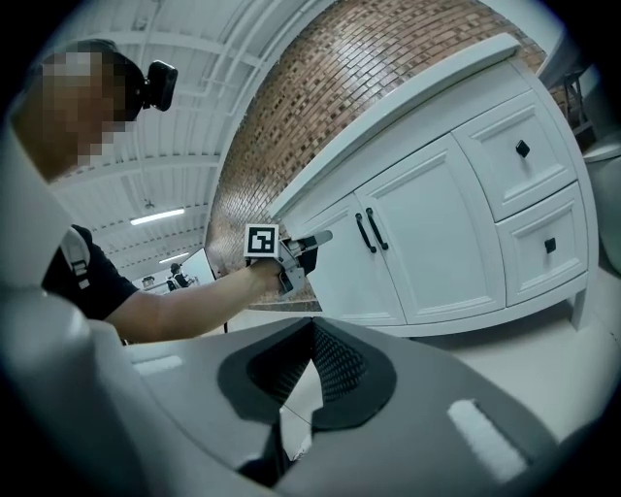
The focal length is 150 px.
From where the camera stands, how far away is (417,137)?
24.8cm

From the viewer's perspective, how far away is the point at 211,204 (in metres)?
2.92

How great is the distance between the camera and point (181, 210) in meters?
2.80

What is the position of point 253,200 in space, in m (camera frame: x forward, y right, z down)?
(1.615, -0.683, -0.539)

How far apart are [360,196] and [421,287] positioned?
0.30 meters

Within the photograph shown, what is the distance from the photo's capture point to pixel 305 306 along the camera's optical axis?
141.5 centimetres

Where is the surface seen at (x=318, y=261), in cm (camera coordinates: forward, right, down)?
(55.2, 2.6, 5.8)

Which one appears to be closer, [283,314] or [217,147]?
[283,314]

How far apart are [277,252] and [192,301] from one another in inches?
7.86

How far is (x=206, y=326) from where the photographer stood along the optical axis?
0.24m

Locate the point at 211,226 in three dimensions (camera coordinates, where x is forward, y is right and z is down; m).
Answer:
(3.369, -2.627, -0.513)

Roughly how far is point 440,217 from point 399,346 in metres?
0.34

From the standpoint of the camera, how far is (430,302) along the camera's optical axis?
31.9 cm

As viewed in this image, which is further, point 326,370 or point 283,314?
point 283,314

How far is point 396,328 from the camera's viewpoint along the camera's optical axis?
1.302 ft

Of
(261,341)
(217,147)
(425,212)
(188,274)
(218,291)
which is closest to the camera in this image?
(261,341)

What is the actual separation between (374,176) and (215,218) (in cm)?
348.7

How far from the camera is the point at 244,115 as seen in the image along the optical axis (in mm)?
1389

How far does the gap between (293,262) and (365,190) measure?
10.58 inches

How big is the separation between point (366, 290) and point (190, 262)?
416.0 cm

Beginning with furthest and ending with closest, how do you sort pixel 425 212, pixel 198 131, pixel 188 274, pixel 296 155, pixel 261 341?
pixel 188 274
pixel 198 131
pixel 296 155
pixel 425 212
pixel 261 341

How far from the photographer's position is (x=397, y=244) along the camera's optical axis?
1.153 feet
